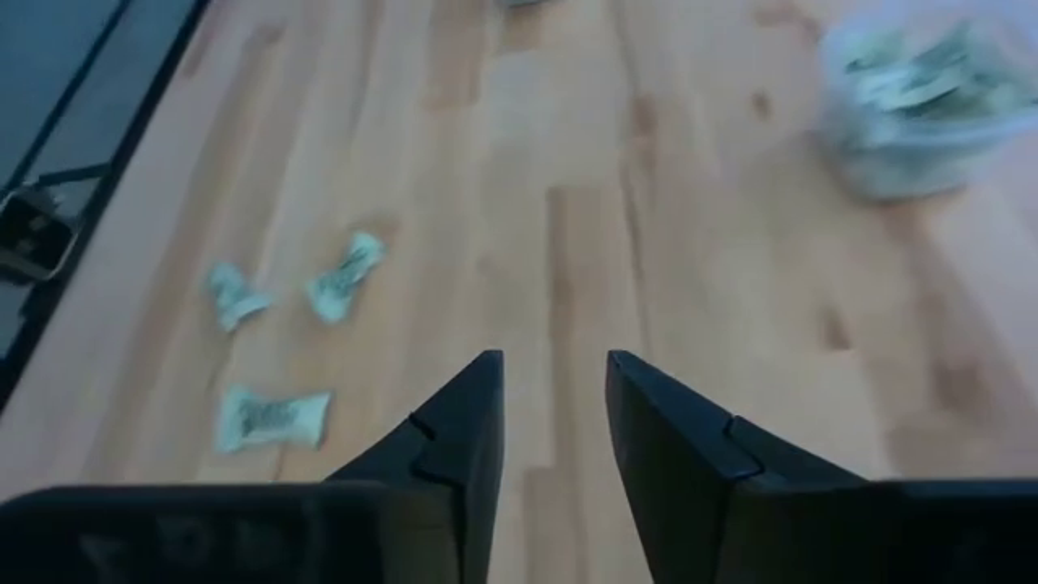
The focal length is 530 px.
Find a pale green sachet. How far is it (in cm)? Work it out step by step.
Location: (333, 286)
Endpoints: (315, 312), (381, 243)
Span in pixels = sqrt((381 - 315)**2 + (312 - 243)**2) = 95 px
Real span ~ 5.3 cm
Depth = focal length * real span / span in pixels = 530 * 5.3 / 95 = 29.6 cm
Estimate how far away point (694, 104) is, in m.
0.31
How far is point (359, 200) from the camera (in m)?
0.33
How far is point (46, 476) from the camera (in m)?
0.27
